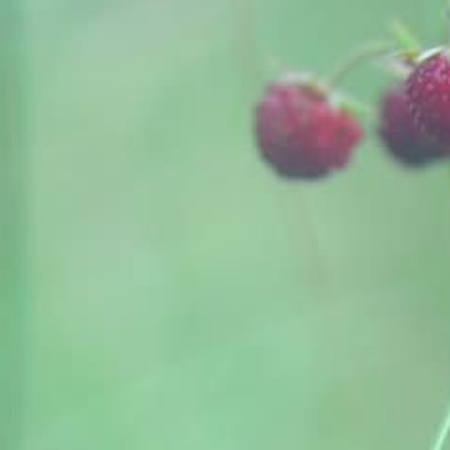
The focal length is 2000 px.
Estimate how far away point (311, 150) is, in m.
0.210
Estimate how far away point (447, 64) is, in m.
0.184
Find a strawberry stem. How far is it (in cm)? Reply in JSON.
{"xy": [359, 60], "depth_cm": 20.5}
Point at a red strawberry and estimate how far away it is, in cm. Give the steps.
Position in the image: (303, 131)
Edges: (261, 100), (347, 161)
Apparent size = √((347 - 261)² + (161 - 100)²) = 105 px
True size ≈ 1.1 cm
Depth = focal length × true size / apparent size = 2000 × 1.1 / 105 = 21.0 cm
